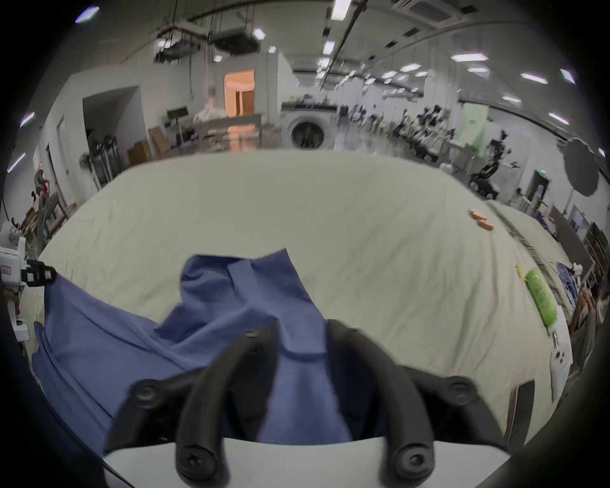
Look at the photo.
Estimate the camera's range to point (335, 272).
9.7 inches
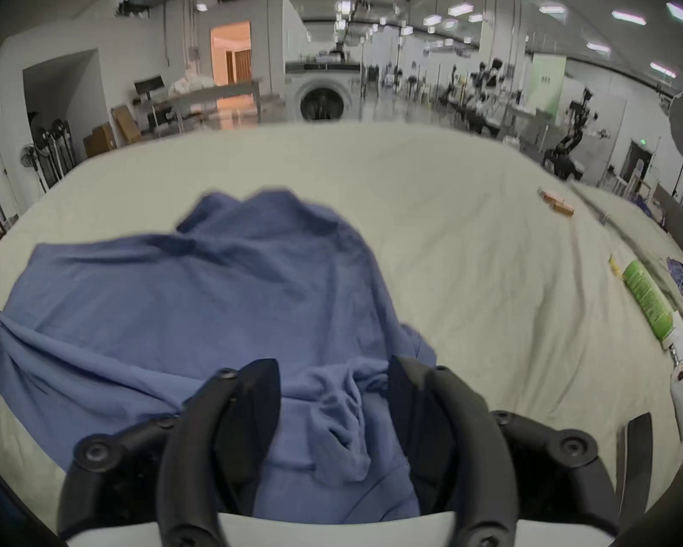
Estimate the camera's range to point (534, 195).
16.8 inches
